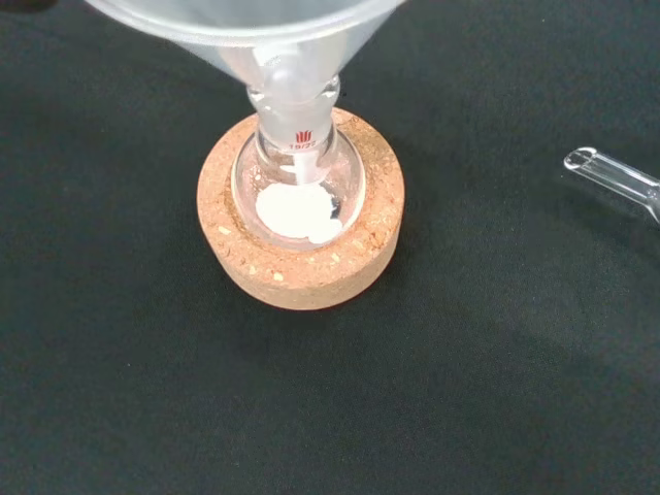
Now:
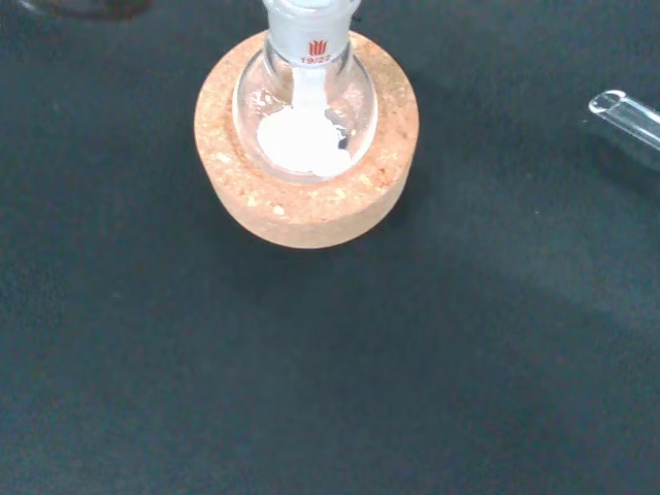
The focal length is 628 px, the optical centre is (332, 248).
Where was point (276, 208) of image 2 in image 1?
[276, 275]
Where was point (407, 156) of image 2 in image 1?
[396, 219]
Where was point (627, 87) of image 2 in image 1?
[599, 143]
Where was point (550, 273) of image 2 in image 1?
[540, 321]
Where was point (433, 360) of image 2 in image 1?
[434, 411]
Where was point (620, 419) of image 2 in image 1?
[618, 459]
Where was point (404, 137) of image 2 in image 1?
[392, 202]
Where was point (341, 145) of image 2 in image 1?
[333, 215]
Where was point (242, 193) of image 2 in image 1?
[244, 262]
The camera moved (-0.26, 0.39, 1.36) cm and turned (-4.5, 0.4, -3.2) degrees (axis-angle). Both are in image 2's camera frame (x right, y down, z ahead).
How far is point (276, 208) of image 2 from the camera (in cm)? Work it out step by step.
In image 1: (276, 275)
Lens distortion: small
With the camera's turn undone = (276, 275) rotated by (4.5, -0.4, 3.2) degrees = (272, 222)
Shift in y = 222 - 208 = 14 px
Pixels from centre = 222 - 248 = -26 px
Depth = (focal length * move down - pixels from centre * move ahead) / shift = (628 * 0.39 - (-26) * 1.36) / 14 = (244.92 - (-35.36)) / 14 = 280.28 / 14 = 20.0 cm
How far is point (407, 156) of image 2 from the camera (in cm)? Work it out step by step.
In image 1: (396, 219)
Lens distortion: small
With the camera's turn undone = (396, 219) rotated by (4.5, -0.4, 3.2) degrees = (395, 173)
Shift in y = 173 - 156 = 17 px
Pixels from centre = 173 - 248 = -75 px
Depth = (focal length * move down - pixels from centre * move ahead) / shift = (628 * 0.39 - (-75) * 1.36) / 17 = (244.92 - (-102)) / 17 = 346.92 / 17 = 20.4 cm
